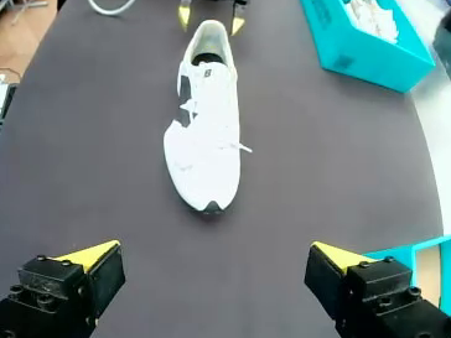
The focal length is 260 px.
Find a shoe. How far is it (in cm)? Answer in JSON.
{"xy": [202, 145], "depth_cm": 34.5}
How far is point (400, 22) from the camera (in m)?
0.563
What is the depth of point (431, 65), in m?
0.465
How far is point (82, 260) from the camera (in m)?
0.079
